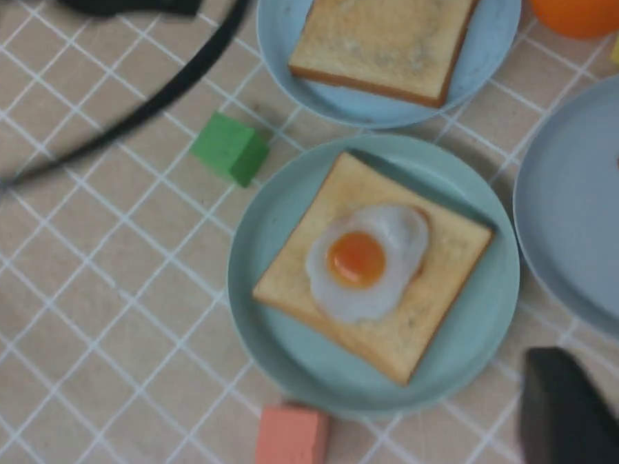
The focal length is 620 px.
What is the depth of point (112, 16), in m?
0.232
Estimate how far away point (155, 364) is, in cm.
42.3
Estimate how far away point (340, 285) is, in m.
0.396
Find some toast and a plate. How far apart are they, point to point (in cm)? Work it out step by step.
Toast: pixel (389, 341), depth: about 38.5 cm
Plate: pixel (324, 378), depth: about 40.1 cm
Offset in the image plane: about 4.8 cm
Depth offset = 40.1 - 38.5 = 1.6 cm
Total distance = sqrt(offset in the image plane^2 + depth offset^2) = sqrt(4.8^2 + 1.6^2) = 5.1 cm
